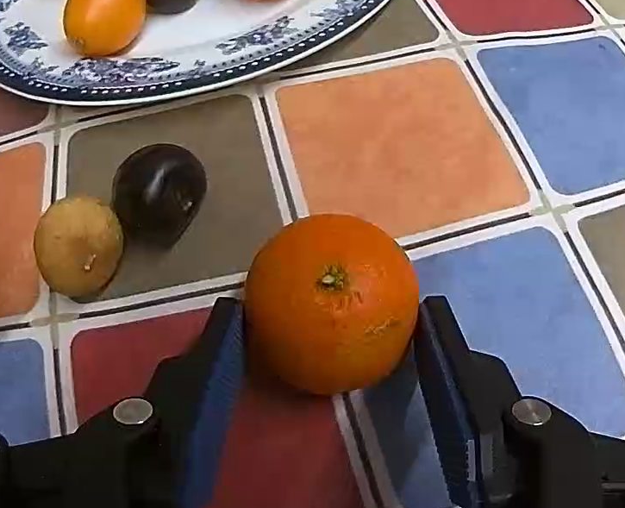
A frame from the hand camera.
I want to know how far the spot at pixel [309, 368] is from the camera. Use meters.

0.111

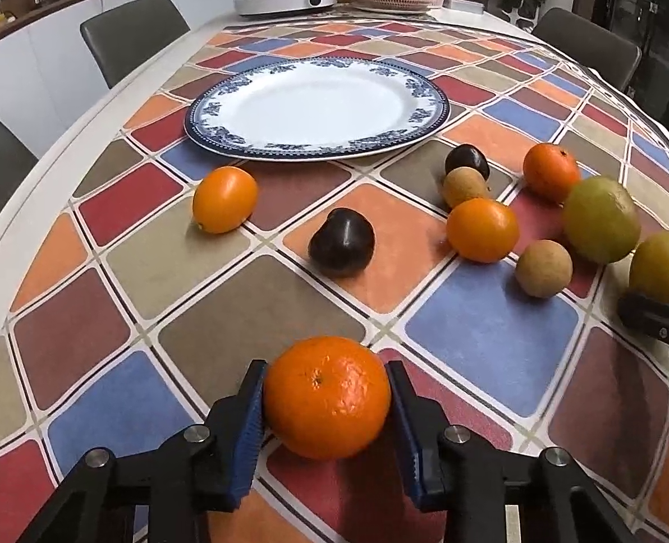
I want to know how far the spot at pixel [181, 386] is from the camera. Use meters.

0.124

